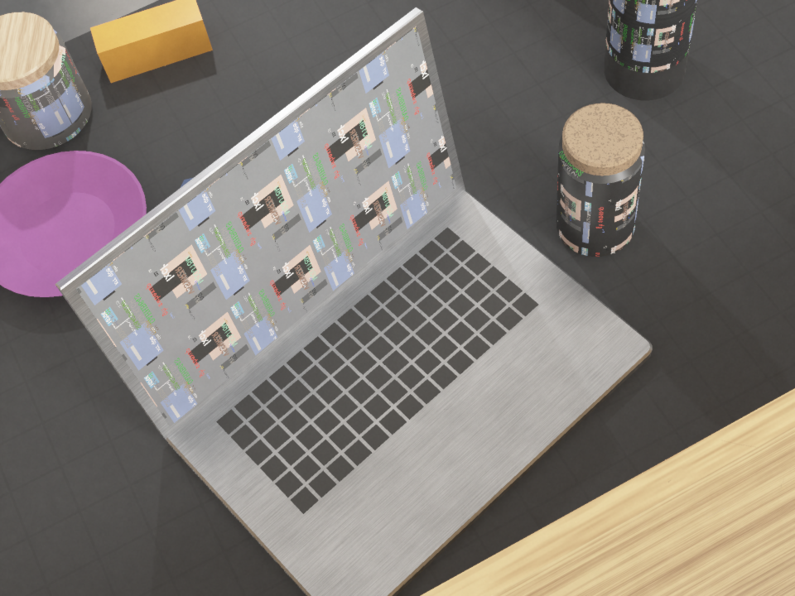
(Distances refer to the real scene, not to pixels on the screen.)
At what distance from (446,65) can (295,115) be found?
0.321m

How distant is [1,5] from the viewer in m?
2.215

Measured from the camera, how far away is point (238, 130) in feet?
3.890

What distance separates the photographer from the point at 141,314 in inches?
36.27

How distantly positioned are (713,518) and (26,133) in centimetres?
71.7

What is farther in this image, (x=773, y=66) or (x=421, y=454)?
(x=773, y=66)

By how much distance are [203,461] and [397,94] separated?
333 mm

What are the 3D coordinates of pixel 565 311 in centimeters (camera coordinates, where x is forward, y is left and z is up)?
(104.3, -14.0, -1.1)

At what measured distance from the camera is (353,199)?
1.016m

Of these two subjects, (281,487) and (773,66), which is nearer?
(281,487)

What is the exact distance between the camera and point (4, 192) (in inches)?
45.32

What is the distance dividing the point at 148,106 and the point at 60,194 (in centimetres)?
12.6

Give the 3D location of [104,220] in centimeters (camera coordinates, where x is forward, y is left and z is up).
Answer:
(114.3, 26.9, 7.1)

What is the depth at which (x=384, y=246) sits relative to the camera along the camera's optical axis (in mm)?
1079

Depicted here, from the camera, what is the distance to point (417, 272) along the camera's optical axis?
1.074 metres

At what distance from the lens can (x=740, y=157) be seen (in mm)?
1117

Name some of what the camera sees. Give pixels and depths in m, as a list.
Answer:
- jar (599,179): 0.977 m

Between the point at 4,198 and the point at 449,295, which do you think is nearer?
the point at 449,295
